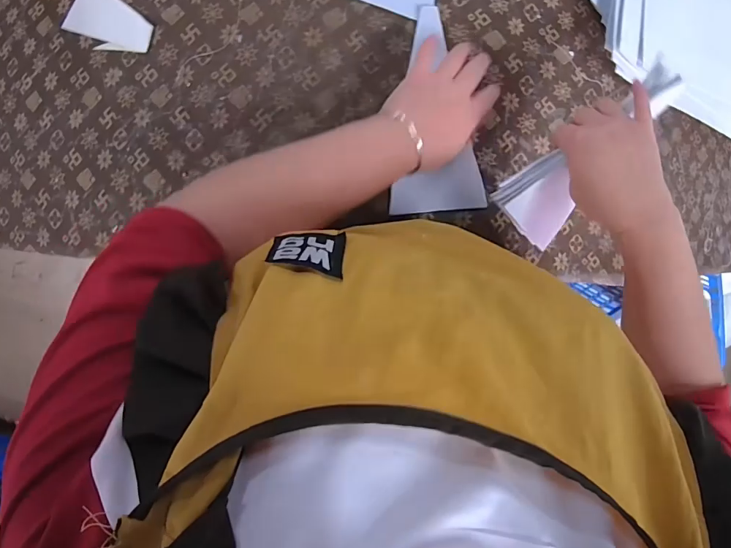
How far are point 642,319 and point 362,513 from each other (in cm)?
27.1

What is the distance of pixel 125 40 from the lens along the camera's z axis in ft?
1.323

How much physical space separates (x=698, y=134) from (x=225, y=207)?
0.643 metres

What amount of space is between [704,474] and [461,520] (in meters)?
0.151

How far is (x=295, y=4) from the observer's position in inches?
16.36

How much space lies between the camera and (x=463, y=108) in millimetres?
387

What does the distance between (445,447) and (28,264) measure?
1.398 meters

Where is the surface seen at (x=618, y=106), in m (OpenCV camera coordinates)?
(0.223, -0.144, 0.330)

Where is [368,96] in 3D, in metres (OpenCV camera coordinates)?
(0.001, -0.189, 0.454)

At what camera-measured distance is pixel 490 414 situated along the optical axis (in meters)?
0.183

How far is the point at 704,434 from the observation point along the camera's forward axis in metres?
0.205

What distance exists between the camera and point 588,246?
524mm

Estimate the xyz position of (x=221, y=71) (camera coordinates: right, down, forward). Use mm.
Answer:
(-160, -211, 431)

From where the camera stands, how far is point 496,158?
1.598 ft

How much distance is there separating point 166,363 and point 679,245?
1.116 feet

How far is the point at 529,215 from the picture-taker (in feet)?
1.246

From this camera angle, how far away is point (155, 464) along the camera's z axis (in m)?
0.150
